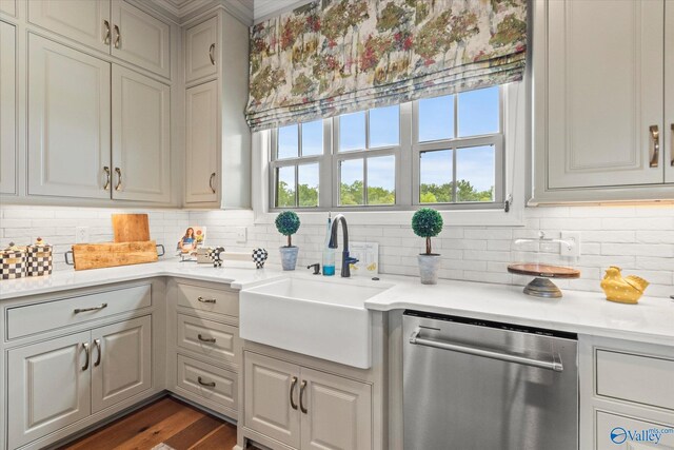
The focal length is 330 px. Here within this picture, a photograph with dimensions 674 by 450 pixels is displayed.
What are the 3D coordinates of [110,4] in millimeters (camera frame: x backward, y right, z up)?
(-2264, -1567, 1520)

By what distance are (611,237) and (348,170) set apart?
61.2 inches

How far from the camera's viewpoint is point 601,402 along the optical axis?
1.09m

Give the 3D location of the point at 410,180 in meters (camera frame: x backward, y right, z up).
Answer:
(-2.13, 0.48, 0.29)

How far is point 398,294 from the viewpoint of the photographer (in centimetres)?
154

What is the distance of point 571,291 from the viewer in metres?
1.61

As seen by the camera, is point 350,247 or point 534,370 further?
point 350,247

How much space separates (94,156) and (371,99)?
188 centimetres

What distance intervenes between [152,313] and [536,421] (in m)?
2.24

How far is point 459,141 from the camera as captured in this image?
1989mm

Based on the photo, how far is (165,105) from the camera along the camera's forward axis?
2.62 m

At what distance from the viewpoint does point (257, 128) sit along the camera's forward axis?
2.64 metres

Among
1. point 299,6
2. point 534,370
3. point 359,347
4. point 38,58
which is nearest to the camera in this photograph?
point 534,370

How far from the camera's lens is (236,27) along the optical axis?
8.37ft

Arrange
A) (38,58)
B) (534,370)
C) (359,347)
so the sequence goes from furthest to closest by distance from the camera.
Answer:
(38,58) → (359,347) → (534,370)

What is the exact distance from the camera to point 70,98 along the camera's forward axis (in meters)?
2.07

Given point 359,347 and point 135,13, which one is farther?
point 135,13

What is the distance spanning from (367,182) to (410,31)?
0.95 meters

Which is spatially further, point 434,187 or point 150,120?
point 150,120

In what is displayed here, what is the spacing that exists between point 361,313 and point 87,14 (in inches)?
102

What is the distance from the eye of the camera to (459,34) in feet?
5.88

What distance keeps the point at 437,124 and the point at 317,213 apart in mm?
1005

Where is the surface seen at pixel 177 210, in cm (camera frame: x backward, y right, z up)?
(-280, -136, 13)
